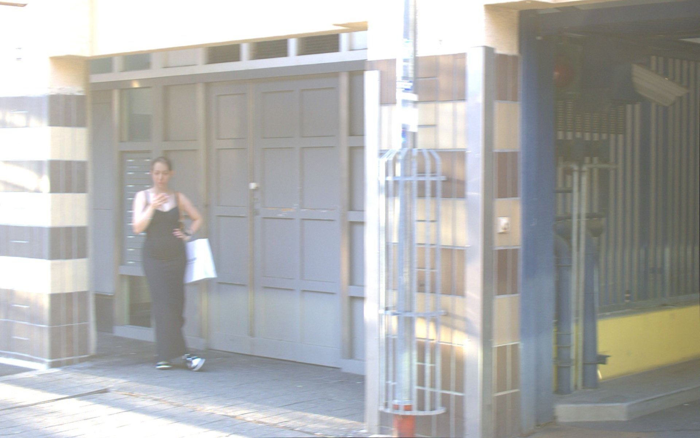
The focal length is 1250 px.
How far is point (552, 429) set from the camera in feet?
22.6

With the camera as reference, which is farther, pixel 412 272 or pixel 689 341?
pixel 689 341

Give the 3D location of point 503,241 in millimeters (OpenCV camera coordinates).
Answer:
(796, 137, 6395)

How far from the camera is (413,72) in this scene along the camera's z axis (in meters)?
6.45

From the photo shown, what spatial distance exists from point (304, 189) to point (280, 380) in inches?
58.4

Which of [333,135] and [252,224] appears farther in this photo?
[252,224]

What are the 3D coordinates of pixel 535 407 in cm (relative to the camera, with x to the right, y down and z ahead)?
(100, 102, 667)

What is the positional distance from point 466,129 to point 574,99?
1.12 meters

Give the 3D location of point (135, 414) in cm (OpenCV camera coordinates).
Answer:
(-132, 123, 775)

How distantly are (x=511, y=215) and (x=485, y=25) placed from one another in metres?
0.98

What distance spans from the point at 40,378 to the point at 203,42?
2767 millimetres

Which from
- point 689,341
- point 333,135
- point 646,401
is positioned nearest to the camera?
point 646,401

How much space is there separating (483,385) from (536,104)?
1.49 m

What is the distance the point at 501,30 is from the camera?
6.41m

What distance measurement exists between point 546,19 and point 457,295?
152 centimetres

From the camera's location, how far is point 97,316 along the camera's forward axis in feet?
31.7

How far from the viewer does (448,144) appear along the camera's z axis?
6.54 m

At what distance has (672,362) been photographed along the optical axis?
8319 mm

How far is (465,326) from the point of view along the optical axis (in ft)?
21.3

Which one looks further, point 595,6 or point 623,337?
point 623,337

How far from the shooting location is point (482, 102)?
252 inches

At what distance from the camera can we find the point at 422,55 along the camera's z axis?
21.3 feet

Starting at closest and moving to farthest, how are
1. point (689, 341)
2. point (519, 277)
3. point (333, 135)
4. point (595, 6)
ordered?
point (595, 6) → point (519, 277) → point (689, 341) → point (333, 135)
